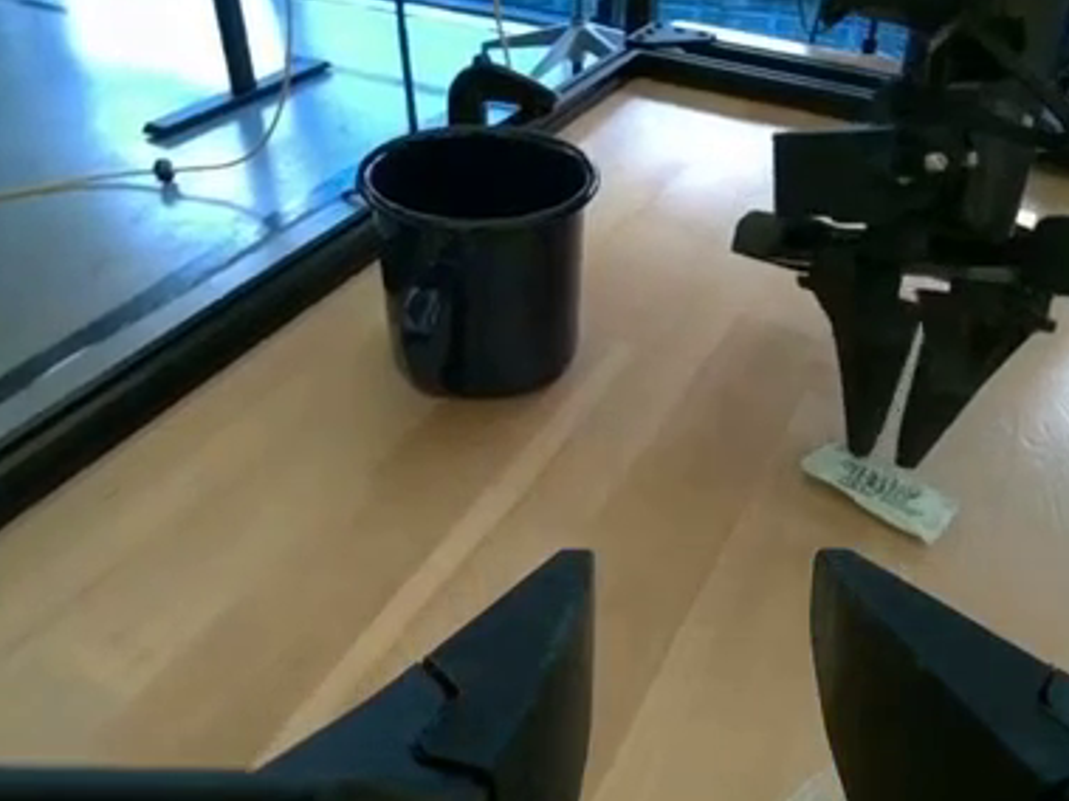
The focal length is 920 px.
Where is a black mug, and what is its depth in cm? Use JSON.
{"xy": [480, 193], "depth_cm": 43.3}
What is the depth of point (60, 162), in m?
2.405
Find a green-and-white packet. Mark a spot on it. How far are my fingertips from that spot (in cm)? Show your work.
Where the fingertips would meet: at (676, 590), depth ≈ 11.0 cm
Green-and-white packet: at (887, 492), depth ≈ 37.7 cm
Ahead = object depth − fingertip depth = 37.7 − 11.0 = 26.7 cm
Right of the fingertips ≈ 11.2 cm
Down from the fingertips ≈ 0.6 cm
Distance = √(ahead² + right² + down²) = √(26.7² + 11.2² + 0.6²) = 29.0 cm
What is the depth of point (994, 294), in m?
0.347
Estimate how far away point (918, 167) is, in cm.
31.5
